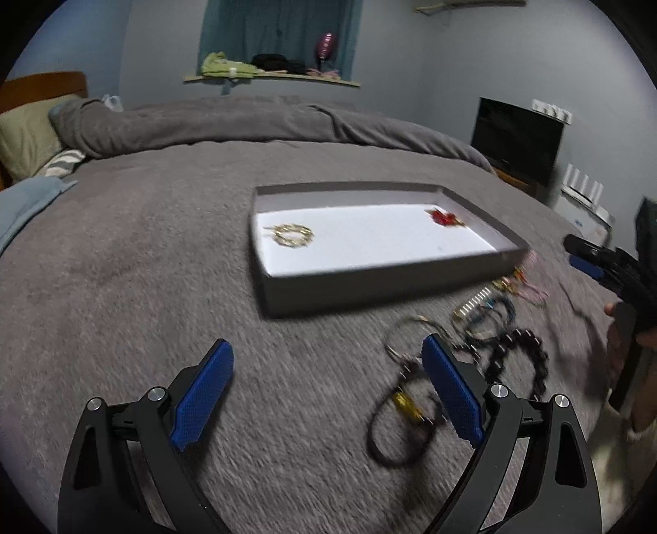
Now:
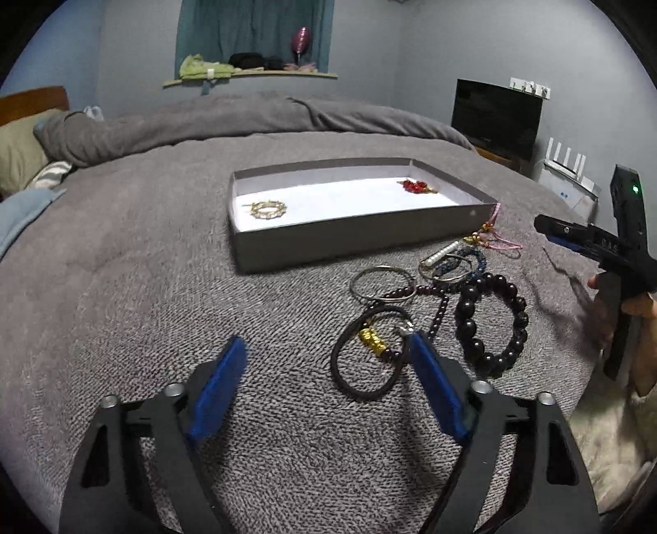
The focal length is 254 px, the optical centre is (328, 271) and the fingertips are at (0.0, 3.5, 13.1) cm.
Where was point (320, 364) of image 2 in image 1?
[356, 433]
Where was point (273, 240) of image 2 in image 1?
[305, 285]
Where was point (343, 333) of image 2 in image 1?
[379, 398]
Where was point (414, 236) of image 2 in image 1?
[446, 281]
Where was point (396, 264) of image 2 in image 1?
[430, 315]
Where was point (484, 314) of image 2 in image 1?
[509, 370]
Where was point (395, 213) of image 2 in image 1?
[431, 262]
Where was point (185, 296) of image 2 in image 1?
[204, 343]
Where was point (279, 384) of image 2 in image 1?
[314, 454]
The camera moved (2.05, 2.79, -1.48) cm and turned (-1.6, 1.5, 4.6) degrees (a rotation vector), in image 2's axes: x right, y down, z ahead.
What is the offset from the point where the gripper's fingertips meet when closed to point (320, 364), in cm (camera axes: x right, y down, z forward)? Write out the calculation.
Match in image 1: (356, 433)
Lens distortion: too large to triangulate
Depth by eye ≈ 12.2 cm
Right of the camera ≈ -0.4 cm
Down from the camera ≈ 4.7 cm
From the fingertips = (right, down, depth) − fingertips = (-0.4, 4.7, 12.2) − (0.0, 3.5, 13.1) = (-0.4, 1.2, -0.9) cm
Would closing now pinch that exact spot? yes
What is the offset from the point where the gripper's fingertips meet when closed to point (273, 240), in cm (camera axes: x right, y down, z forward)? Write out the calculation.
Match in image 1: (305, 285)
Lens distortion: small
With the camera's turn undone = (305, 285) rotated by (1.6, -1.5, -4.6) degrees = (299, 280)
Shift in y = 280 − 240 = 40 px
Pixels from centre = 280 − 271 = 9 px
Depth = (focal length × move down − pixels from centre × move ahead) ÷ shift = (254 × 2.79 − 9 × (-1.48)) ÷ 40 = (708.66 − (-13.32)) ÷ 40 = 721.98 ÷ 40 = 18.0 cm
Right of the camera = (x − centre x) × depth ÷ focal length = (273 − 328) × 18.0 ÷ 254 = -3.9 cm
Down from the camera = (y − centre y) × depth ÷ focal length = (240 − 271) × 18.0 ÷ 254 = -2.2 cm
From the fingertips = (right, down, depth) − fingertips = (-3.9, -2.2, 18.0) − (0.0, 3.5, 13.1) = (-3.9, -5.7, 4.9) cm
Would closing now pinch that exact spot? no
